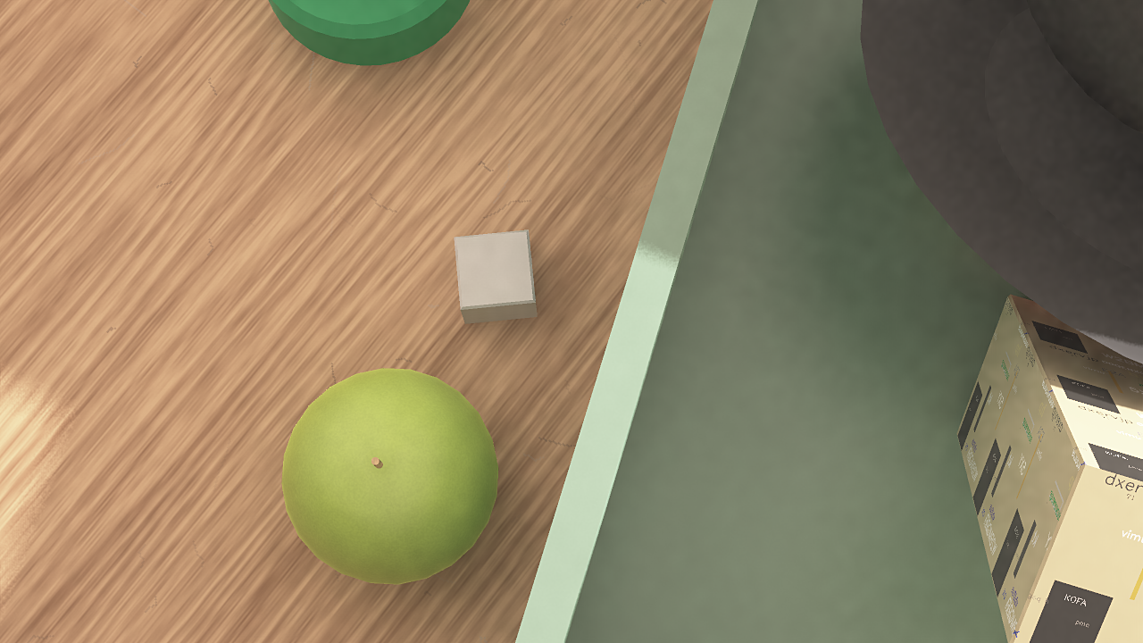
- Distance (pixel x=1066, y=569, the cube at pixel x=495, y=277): 23 cm.
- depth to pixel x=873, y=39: 50 cm.
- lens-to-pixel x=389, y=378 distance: 53 cm.
